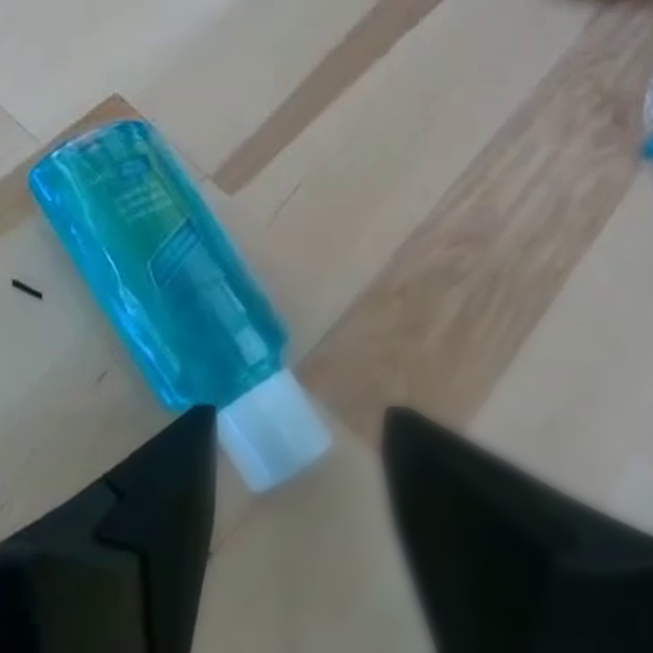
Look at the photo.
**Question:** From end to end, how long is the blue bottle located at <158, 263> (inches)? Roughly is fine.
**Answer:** 4

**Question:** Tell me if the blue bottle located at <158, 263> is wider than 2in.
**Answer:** no

